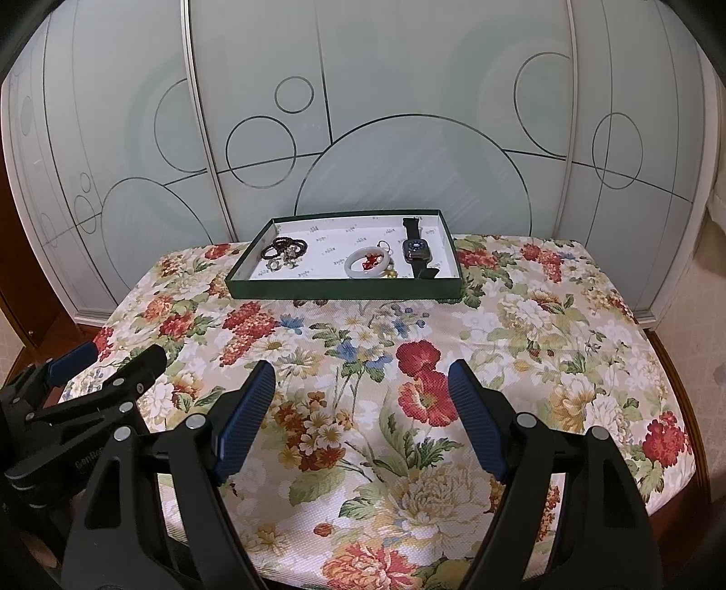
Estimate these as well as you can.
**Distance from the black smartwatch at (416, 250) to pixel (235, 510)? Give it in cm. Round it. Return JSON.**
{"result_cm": 40}

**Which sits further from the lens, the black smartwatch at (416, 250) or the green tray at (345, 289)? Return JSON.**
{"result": "black smartwatch"}

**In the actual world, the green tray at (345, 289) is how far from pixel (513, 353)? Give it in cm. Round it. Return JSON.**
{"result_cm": 22}

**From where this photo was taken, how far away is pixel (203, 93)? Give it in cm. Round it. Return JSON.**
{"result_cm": 36}

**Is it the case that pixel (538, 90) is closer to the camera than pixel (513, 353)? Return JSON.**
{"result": false}

